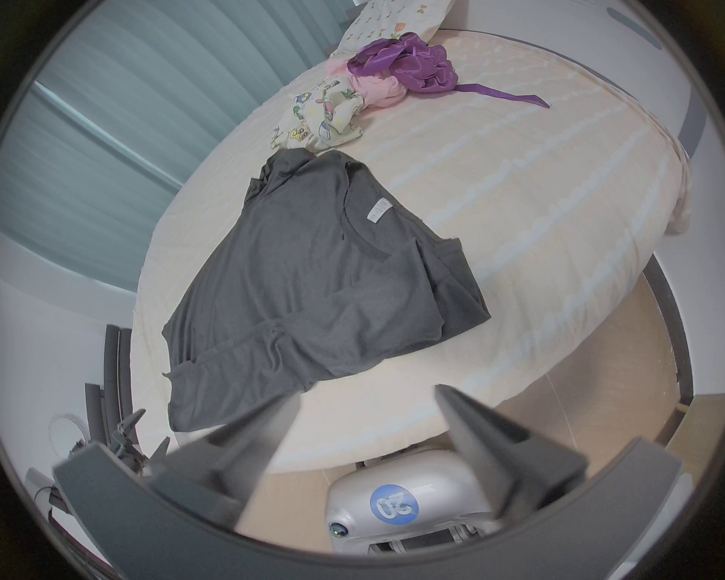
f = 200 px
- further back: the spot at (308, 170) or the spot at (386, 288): the spot at (308, 170)
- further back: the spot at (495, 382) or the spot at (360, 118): the spot at (360, 118)
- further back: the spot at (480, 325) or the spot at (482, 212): the spot at (482, 212)
